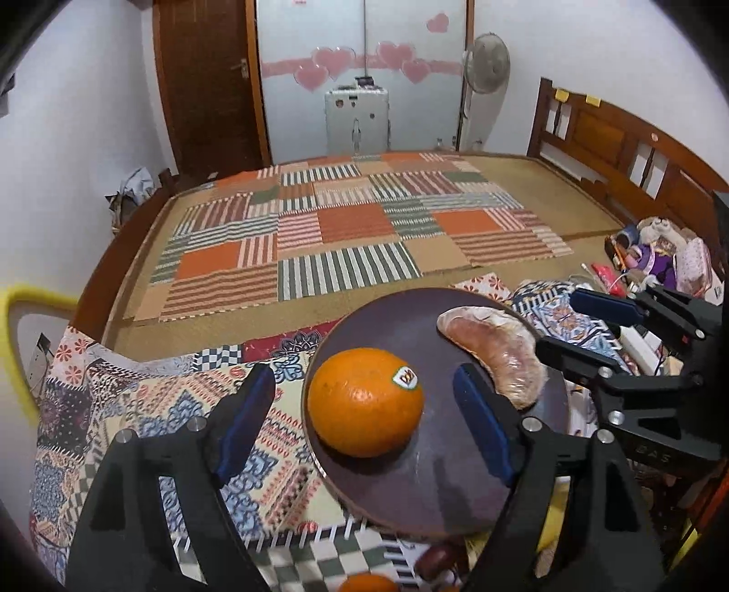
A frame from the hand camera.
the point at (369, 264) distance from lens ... 23.4 in
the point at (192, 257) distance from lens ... 24.9 in
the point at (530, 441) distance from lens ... 2.5 in
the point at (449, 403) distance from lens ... 7.3 in
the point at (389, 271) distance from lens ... 22.7 in
